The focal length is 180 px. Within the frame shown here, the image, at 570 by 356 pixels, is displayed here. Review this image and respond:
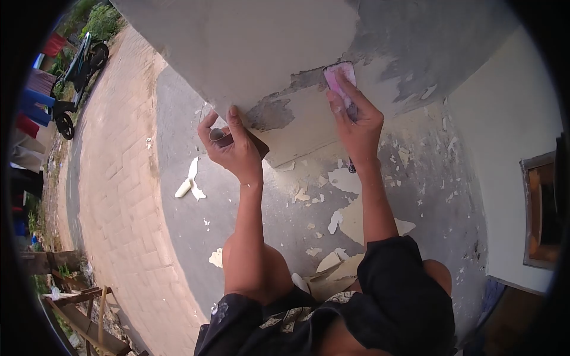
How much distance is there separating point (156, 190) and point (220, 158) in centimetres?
86.6

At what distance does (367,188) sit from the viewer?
285 mm

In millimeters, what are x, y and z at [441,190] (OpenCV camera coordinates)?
(604, 46, 543)

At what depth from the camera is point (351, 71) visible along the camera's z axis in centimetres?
21.4

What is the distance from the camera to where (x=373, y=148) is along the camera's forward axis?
0.819 ft

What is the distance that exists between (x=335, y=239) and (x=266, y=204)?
27.8 centimetres

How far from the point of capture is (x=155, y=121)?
2.895 feet

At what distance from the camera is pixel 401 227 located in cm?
56.0

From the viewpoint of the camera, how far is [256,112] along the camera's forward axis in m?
0.257

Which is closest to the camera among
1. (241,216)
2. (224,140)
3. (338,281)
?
(224,140)

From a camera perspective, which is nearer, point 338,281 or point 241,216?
point 241,216

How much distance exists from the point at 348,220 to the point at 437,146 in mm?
494

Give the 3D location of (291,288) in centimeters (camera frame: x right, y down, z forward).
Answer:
(0.2, 26.2, 38.1)

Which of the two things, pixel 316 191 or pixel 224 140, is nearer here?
pixel 224 140

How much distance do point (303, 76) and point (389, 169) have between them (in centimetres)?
52.0

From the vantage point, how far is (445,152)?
0.553 metres

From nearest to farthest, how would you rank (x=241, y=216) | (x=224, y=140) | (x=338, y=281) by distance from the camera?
(x=224, y=140)
(x=241, y=216)
(x=338, y=281)

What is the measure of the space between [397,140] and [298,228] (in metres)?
0.497

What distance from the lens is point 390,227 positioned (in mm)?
309

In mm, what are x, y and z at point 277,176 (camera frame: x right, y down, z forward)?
(-46, -7, 653)

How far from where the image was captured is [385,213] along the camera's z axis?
298mm

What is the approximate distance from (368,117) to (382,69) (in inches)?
5.05
